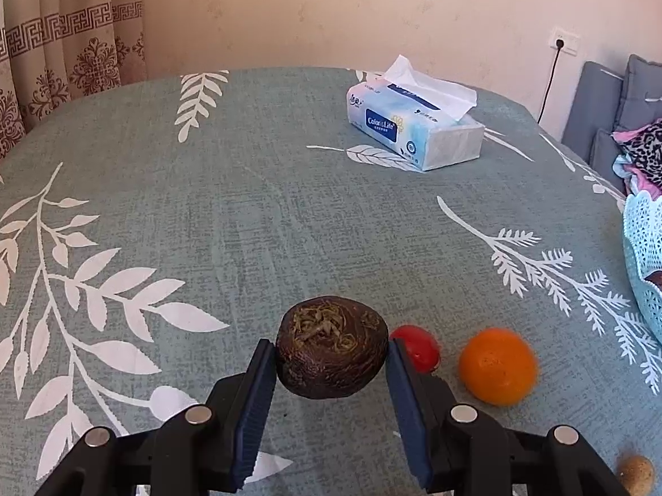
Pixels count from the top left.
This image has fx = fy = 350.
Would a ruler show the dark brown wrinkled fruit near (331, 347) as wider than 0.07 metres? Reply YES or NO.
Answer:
NO
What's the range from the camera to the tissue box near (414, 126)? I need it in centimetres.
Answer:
29.3 centimetres
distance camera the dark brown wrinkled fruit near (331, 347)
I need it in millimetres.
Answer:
112 millimetres
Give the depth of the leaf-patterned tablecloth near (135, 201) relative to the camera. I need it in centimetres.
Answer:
24.3 centimetres
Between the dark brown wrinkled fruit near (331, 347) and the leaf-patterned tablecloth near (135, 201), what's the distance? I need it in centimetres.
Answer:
21.5 centimetres
